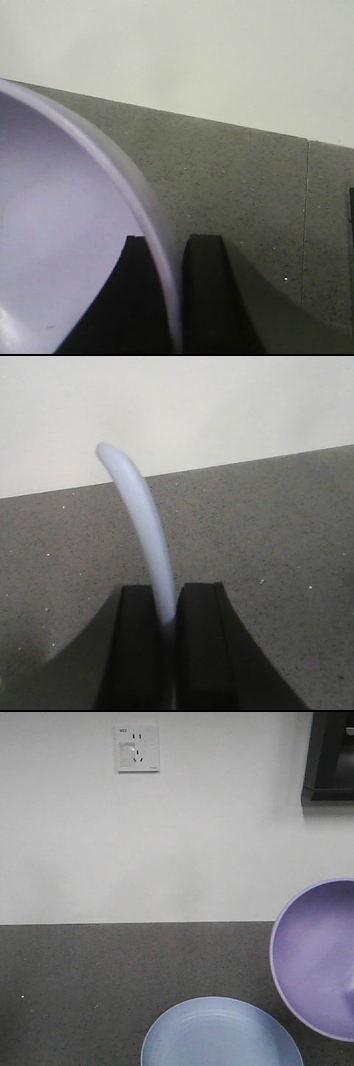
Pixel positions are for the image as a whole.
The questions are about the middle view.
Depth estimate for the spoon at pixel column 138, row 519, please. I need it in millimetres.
95
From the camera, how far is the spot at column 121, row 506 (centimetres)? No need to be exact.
61
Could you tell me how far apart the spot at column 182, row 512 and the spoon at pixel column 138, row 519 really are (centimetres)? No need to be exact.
49
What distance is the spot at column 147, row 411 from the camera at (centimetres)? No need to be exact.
58
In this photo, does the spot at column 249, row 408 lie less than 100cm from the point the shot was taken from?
Yes
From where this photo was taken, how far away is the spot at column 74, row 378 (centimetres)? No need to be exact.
53
